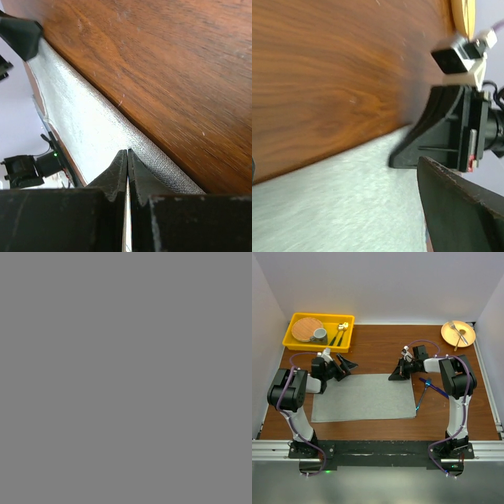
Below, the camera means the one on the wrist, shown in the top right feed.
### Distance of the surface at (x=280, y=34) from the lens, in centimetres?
The depth is 16.7 cm.

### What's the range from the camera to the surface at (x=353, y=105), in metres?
Around 0.251 m.

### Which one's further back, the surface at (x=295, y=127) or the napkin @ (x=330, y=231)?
The napkin @ (x=330, y=231) is farther.

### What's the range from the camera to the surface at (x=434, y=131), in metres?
The camera is 0.332 m from the surface at (x=434, y=131).

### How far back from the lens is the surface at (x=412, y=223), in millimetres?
I'd say 406 mm.

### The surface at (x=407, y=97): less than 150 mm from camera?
No

